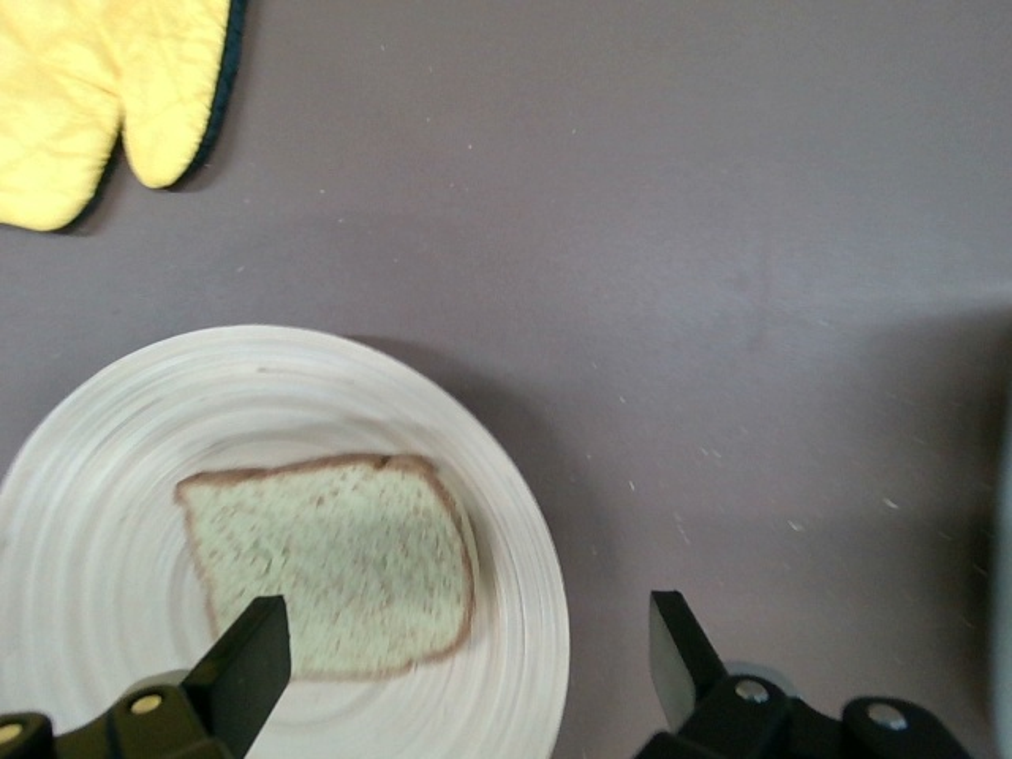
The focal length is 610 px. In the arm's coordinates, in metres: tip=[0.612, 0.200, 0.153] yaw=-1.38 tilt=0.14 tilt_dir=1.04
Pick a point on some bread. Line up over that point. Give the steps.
Bread: at (332, 552)
Spot straight below the gripper: (513, 503)
Gap right in the picture ≈ -0.090 m
Gap up in the picture ≈ -0.027 m
Picture right, in the arm's axes = (cos(yaw), sin(yaw)) = (cos(-1.38), sin(-1.38)) = (0.190, -0.982)
Picture up, in the arm's axes = (-sin(yaw), cos(yaw)) = (0.982, 0.190)
Move = gap right × picture right + gap up × picture up = -0.090 × (0.190, -0.982) + (-0.027) × (0.982, 0.190) = (-0.044, 0.083) m
New position = tip + move = (0.612, 0.200) + (-0.044, 0.083) = (0.568, 0.283) m
Length of the move = √((-0.044)² + 0.083²) = 0.094 m
Lined up already (within 0.02 m)? 0.094 ≥ 0.02, so no
